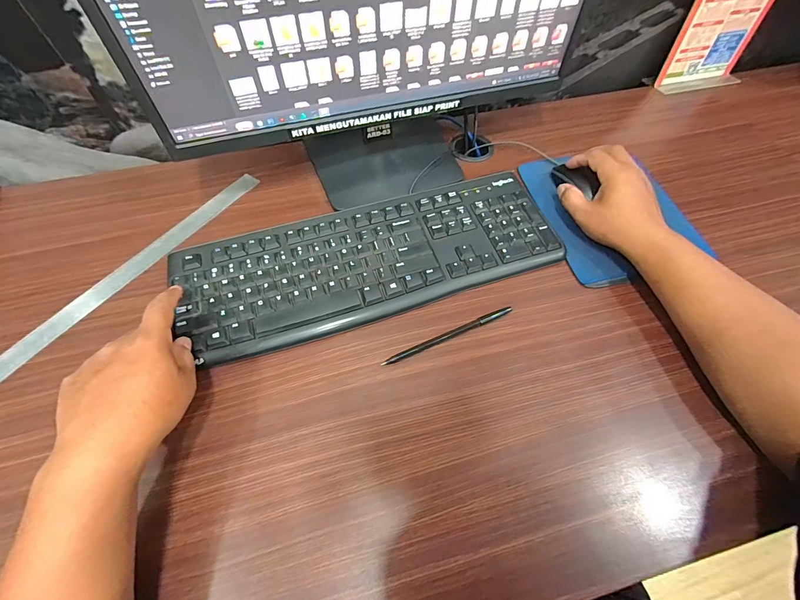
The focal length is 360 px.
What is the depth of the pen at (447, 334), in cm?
37.7
